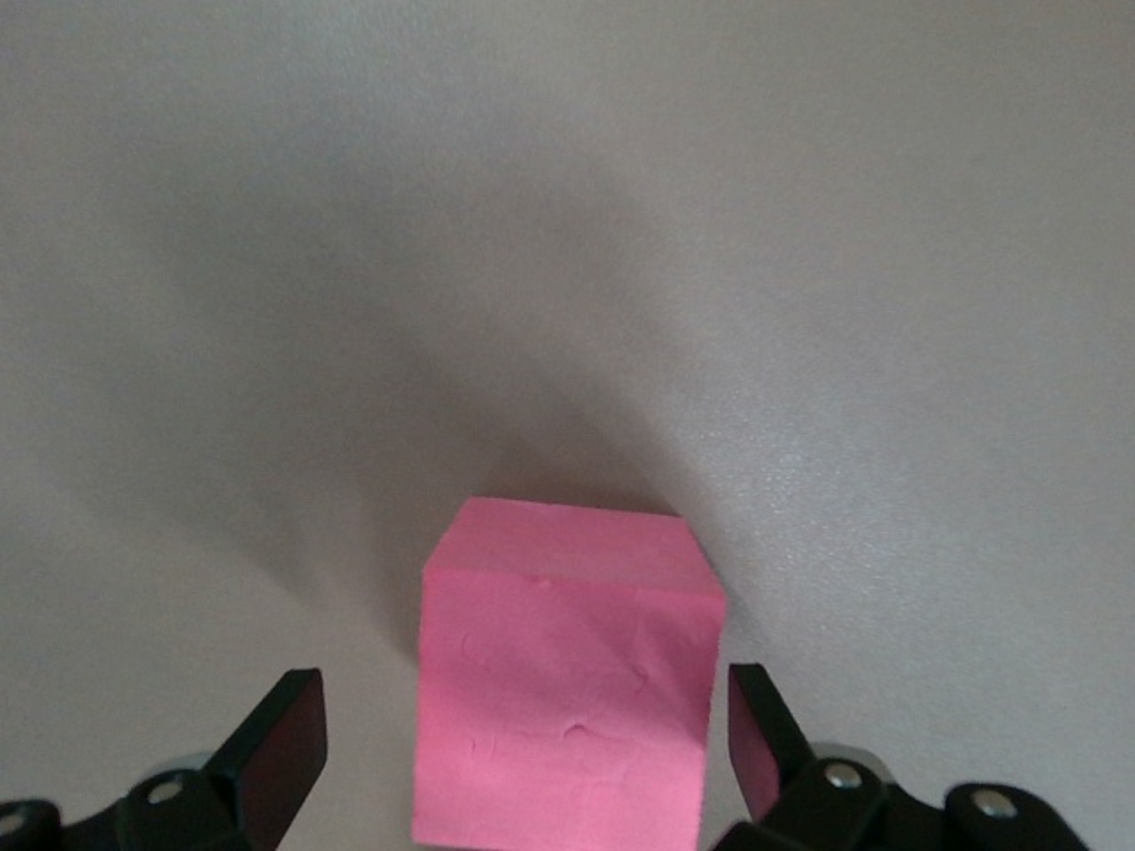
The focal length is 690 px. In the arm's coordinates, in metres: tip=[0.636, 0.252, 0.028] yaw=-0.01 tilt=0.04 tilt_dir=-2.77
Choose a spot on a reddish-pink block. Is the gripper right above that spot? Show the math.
Reddish-pink block: at (570, 711)
Going straight down, the gripper lands at: (526, 678)
Offset right in the picture ≈ 0.011 m
Offset up in the picture ≈ 0.009 m (as if seen from straight overhead; perspective puts the point's pixel below the landing spot)
Picture right, in the arm's axes = (cos(yaw), sin(yaw)) = (cos(-0.01), sin(-0.01)) = (1.000, -0.010)
Picture up, in the arm's axes = (-sin(yaw), cos(yaw)) = (0.010, 1.000)
Move = offset right · picture right + offset up · picture up = 0.011 · (1.000, -0.010) + 0.009 · (0.010, 1.000) = (0.011, 0.009) m
Goal = tip + move = (0.636, 0.252) + (0.011, 0.009) = (0.647, 0.261) m
Length of the move = √(0.011² + 0.009²) = 0.014 m
Lined up (within 0.02 m)? 0.014 < 0.02, so yes
